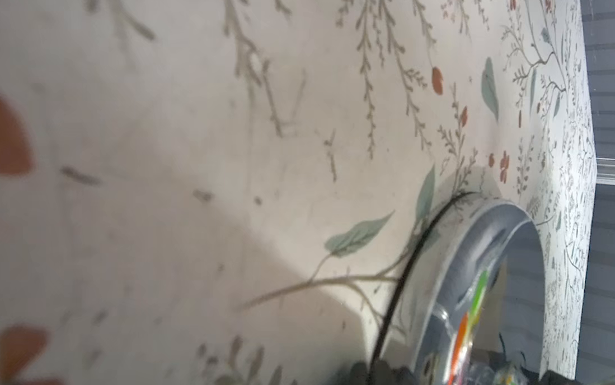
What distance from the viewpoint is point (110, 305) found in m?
0.055

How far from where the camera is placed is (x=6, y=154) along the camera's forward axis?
0.150ft

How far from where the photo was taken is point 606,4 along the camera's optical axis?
37.7 centimetres

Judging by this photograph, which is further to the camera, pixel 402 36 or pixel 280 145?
pixel 402 36

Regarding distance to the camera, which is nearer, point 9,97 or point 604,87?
point 9,97

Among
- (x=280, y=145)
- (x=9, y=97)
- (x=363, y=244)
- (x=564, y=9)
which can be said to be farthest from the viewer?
(x=564, y=9)

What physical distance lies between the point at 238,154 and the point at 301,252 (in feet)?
0.081

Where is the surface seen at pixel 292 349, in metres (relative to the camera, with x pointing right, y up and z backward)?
(-0.002, -0.030, -0.081)

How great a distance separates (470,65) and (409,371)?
10.5 centimetres

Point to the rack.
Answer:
(459, 275)

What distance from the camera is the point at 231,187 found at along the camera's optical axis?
6.6cm

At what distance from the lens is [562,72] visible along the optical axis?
0.289 meters

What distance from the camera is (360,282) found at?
0.097 metres

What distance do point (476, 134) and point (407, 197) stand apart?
61 mm

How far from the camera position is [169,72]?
2.23 inches

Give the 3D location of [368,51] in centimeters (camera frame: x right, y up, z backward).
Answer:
(1.5, 3.2, -8.9)

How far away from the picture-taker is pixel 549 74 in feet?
0.820
